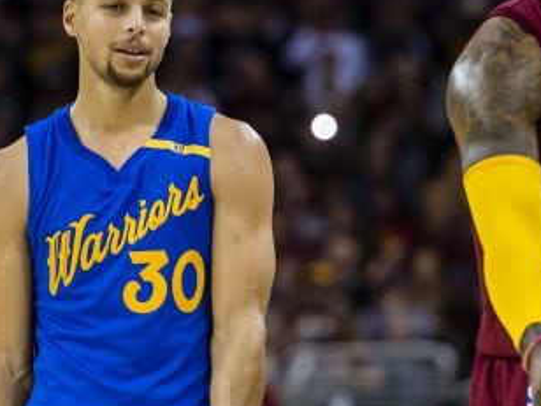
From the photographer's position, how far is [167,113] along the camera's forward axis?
721 centimetres

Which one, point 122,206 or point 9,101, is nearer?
point 122,206

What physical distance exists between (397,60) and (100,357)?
1529 cm

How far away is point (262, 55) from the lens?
22364 mm

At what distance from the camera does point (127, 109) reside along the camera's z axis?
717 cm

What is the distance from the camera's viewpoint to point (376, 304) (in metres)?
20.0

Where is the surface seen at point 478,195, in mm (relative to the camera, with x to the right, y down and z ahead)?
(516, -17, 6776)

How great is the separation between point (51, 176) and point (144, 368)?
57cm

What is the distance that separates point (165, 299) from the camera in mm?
7009

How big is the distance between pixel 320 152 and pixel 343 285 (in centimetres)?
176

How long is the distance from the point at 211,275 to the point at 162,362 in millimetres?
263

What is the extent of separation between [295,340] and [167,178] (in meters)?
12.5

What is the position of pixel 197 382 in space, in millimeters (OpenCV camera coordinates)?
(-187, 459, 7009)

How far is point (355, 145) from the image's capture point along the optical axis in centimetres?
2156

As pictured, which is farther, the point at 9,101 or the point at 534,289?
the point at 9,101

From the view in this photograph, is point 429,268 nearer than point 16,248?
No

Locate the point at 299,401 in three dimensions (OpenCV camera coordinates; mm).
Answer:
(204, 1394, 19206)

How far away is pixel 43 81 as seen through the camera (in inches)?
868

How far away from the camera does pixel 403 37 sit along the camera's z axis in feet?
74.0

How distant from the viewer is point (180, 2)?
2252cm

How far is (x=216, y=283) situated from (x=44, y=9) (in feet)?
51.9
